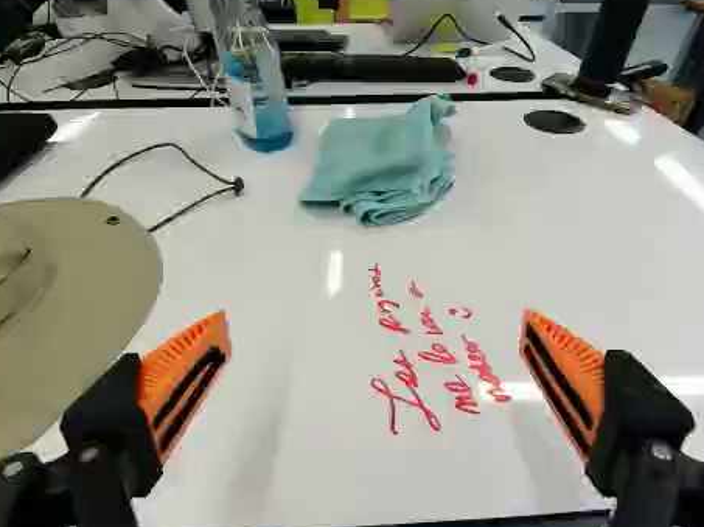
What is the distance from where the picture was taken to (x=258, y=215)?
0.401 metres

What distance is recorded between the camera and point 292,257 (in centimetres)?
35.3

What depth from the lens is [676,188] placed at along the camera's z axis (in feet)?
1.368

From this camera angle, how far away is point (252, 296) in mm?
318

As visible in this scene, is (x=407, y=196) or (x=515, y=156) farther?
(x=515, y=156)

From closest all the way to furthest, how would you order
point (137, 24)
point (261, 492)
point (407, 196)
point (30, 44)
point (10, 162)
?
1. point (261, 492)
2. point (407, 196)
3. point (10, 162)
4. point (30, 44)
5. point (137, 24)

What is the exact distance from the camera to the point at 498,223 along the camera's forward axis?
381 mm

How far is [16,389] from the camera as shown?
0.242 meters

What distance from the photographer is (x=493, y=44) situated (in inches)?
34.83

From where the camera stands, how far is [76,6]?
72.1 centimetres

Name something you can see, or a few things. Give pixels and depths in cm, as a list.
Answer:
- tabletop (636, 257): 33.8 cm
- spray bottle (255, 62): 43.9 cm
- green towel (386, 164): 37.2 cm
- black bottle (631, 0): 56.7 cm

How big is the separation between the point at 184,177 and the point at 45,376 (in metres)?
0.275

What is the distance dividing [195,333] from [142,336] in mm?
163

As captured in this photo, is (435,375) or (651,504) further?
(435,375)

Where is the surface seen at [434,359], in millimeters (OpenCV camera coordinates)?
(60, 69, 269)

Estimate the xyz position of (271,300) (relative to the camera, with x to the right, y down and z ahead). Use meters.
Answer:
(-0.066, 0.030, 0.314)

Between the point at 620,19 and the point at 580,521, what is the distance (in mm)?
766

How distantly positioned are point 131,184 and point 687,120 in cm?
266.0
